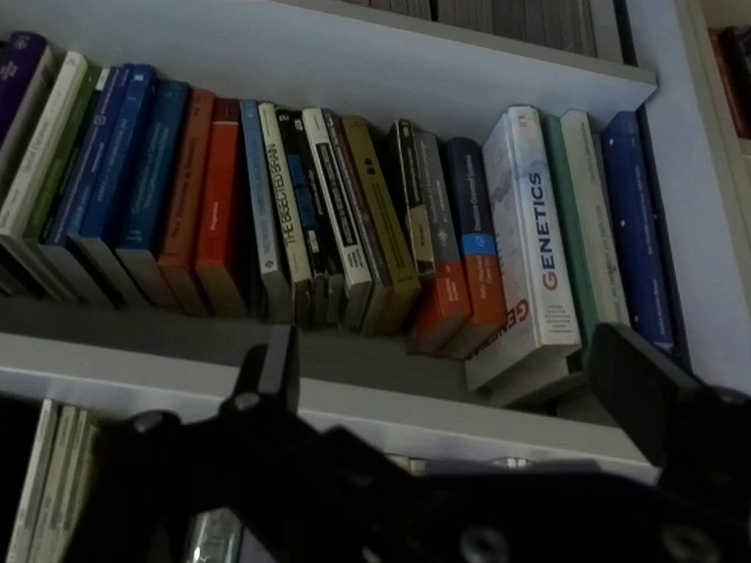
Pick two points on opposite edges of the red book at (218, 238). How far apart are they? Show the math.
Real span ≈ 25.0 cm
Edges: (214, 104), (221, 314)
Span in the image = sqrt((221 - 214)^2 + (314 - 104)^2) = 210 px
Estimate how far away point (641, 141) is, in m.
0.567
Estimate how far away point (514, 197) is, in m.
0.566
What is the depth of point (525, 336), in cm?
52.5
